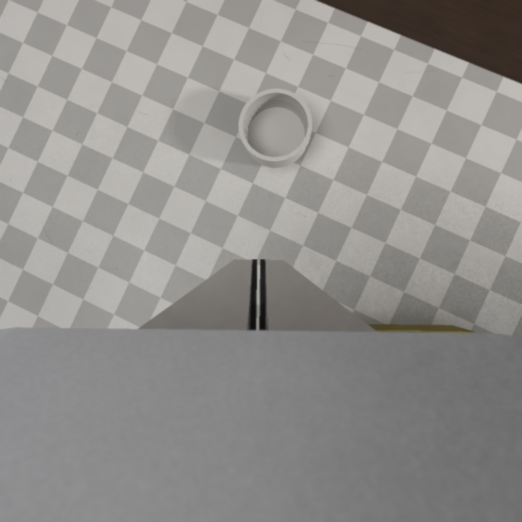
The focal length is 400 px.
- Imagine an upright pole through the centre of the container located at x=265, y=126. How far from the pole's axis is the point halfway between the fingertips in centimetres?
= 11
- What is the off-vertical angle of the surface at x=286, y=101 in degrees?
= 4
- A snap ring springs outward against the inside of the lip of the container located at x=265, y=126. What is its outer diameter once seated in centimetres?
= 5
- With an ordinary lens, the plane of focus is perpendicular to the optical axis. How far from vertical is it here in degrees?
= 85
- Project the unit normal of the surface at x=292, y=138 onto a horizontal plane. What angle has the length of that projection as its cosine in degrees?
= 90
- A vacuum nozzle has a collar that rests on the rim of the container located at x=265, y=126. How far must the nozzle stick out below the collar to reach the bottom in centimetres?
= 2
